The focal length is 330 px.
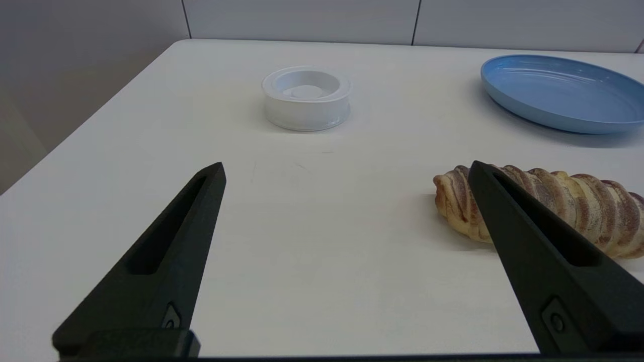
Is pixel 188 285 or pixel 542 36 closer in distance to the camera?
pixel 188 285

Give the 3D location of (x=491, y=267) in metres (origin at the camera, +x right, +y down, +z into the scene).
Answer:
(0.117, 0.059, 0.231)

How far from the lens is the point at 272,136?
1.147ft

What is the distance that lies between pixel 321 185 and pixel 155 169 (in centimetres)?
15.8

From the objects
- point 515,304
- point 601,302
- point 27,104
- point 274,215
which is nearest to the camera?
point 601,302

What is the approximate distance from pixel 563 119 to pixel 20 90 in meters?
0.94

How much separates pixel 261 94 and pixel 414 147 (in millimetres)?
211

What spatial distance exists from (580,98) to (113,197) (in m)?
0.55

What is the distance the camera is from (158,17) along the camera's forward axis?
0.56 metres

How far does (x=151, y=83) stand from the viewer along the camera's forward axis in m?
0.44

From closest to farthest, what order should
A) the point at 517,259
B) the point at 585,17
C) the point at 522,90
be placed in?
the point at 517,259 < the point at 522,90 < the point at 585,17

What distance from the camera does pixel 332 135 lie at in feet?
1.16

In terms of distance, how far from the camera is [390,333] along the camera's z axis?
19.4cm

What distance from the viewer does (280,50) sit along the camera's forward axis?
0.55 metres

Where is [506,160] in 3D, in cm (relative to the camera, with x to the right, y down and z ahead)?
(18.3, -2.6, 32.7)

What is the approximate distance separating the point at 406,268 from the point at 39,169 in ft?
1.12

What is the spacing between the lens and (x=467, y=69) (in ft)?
1.65

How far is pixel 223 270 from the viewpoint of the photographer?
0.736 ft

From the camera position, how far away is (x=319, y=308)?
20.5cm

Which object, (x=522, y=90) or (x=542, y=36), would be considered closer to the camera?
(x=522, y=90)

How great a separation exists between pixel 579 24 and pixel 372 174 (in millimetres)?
533

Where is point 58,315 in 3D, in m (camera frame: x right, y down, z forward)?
(-0.165, 0.080, 0.197)

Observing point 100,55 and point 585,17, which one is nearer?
point 585,17
